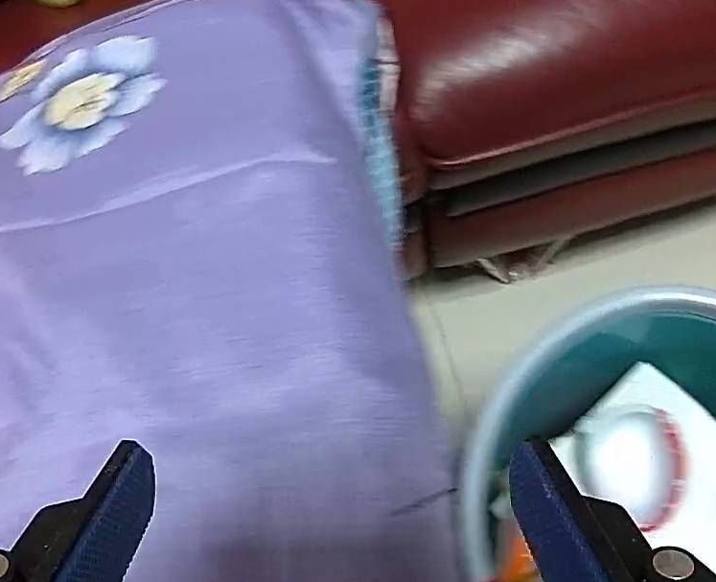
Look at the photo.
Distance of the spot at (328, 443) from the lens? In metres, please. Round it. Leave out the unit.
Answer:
0.23
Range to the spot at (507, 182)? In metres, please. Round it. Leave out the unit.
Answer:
0.57
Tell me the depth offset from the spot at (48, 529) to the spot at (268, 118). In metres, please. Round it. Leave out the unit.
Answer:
0.25
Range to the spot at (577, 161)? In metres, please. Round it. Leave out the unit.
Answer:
0.56
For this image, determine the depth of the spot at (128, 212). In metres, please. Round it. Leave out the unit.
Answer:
0.31
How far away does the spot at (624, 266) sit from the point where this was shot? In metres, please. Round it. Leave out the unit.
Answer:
0.78
